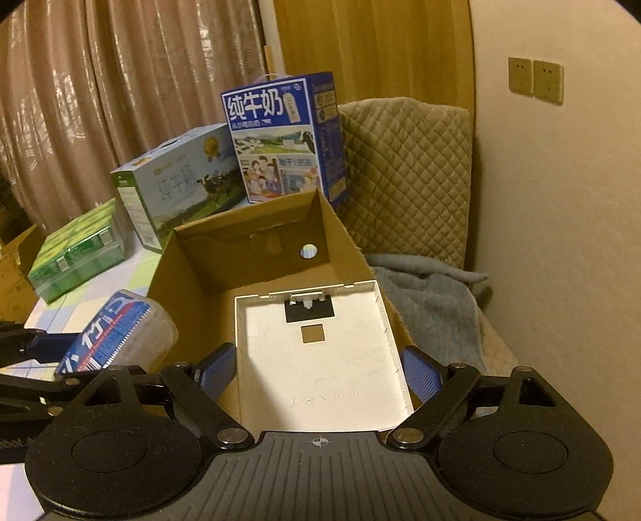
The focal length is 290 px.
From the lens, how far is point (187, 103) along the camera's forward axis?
116.8cm

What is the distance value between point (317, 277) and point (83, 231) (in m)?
0.591

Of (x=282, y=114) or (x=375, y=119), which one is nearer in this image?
(x=282, y=114)

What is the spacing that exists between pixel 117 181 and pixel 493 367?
0.929m

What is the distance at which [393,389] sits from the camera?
0.425 feet

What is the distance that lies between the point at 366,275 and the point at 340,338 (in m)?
0.115

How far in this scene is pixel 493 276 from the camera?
0.807m

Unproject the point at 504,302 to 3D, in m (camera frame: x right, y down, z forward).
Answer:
(0.546, 0.072, 0.772)

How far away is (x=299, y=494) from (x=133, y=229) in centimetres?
87.5

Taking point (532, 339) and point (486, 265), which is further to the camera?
point (486, 265)

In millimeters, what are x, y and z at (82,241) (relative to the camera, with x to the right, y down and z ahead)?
(-532, -82, 513)

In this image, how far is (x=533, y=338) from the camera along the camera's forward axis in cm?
65.3

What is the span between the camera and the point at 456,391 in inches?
2.94

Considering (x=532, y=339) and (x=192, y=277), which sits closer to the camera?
(x=192, y=277)

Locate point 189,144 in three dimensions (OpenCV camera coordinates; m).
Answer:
(-0.272, -0.278, 0.539)

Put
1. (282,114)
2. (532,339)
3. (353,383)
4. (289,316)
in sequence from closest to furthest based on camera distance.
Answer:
(353,383)
(289,316)
(282,114)
(532,339)

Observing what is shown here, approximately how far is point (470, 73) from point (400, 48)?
0.710ft

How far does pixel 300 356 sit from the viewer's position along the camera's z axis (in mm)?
144

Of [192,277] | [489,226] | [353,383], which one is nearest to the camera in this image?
[353,383]

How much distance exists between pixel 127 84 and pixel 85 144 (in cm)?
41.6

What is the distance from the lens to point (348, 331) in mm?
153

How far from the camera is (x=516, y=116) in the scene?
520 millimetres

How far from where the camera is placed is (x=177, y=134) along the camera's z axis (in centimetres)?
127.0
